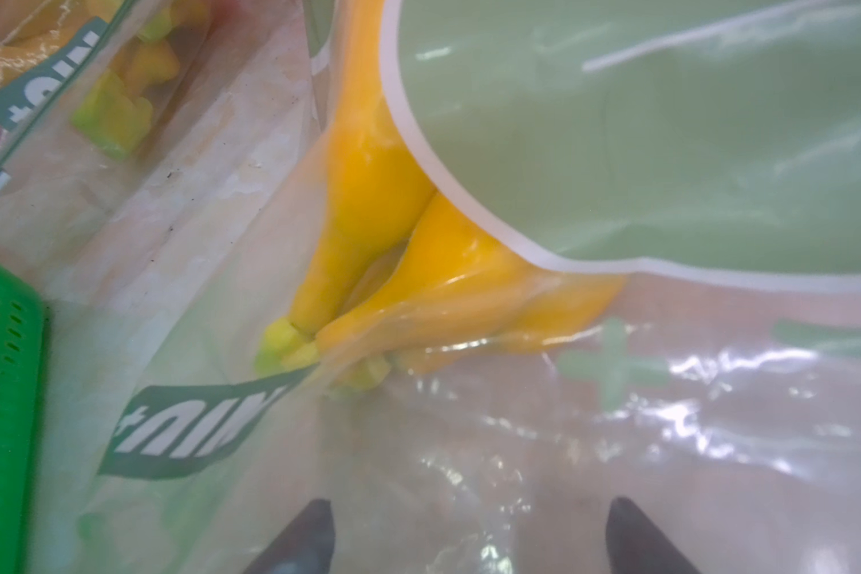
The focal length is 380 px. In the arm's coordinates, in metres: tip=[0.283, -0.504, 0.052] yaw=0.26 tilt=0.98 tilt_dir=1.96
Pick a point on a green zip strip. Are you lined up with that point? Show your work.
Green zip strip: at (104, 39)
Spot straight below the gripper: (496, 517)
Gap right in the image ≈ -0.167 m
Gap up in the image ≈ 0.182 m
Image right, in the arm's axes = (cos(yaw), sin(yaw)) = (cos(0.26), sin(0.26)) = (0.966, 0.257)
Image up, in the arm's axes = (-sin(yaw), cos(yaw)) = (-0.257, 0.966)
Move = gap right * image right + gap up * image up = -0.167 * (0.966, 0.257) + 0.182 * (-0.257, 0.966) = (-0.208, 0.133) m
Goal = tip + move = (0.283, -0.504) + (-0.208, 0.133) = (0.075, -0.371) m
Distance to move = sqrt((-0.208)^2 + 0.133^2) = 0.247 m
Lined up (within 0.02 m)? 0.247 >= 0.02, so no
